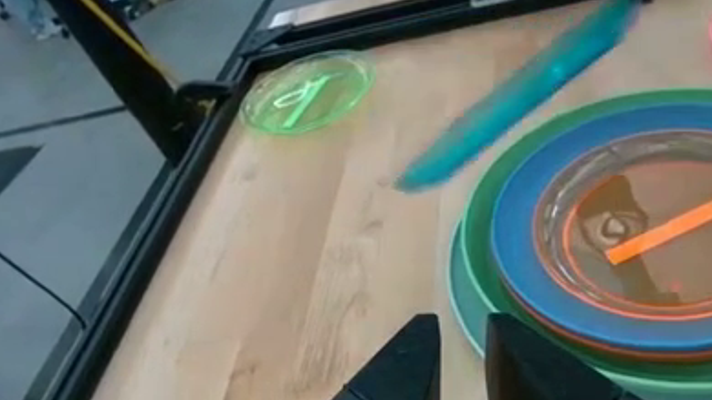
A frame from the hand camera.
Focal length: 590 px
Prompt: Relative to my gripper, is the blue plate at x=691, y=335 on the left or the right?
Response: Right

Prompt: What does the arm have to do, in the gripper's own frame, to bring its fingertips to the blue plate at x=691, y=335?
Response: 12.6cm to the right, 8.3cm down and 16.0cm forward

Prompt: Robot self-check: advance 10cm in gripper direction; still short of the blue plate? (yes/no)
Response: Yes

